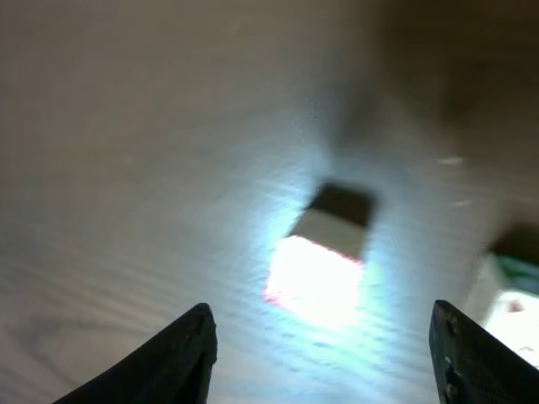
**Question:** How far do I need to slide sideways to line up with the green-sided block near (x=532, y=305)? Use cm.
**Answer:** 7.2 centimeters right

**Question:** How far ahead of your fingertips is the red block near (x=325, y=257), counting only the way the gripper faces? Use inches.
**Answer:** 1.5 inches

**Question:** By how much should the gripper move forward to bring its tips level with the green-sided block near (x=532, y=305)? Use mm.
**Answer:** 23 millimeters

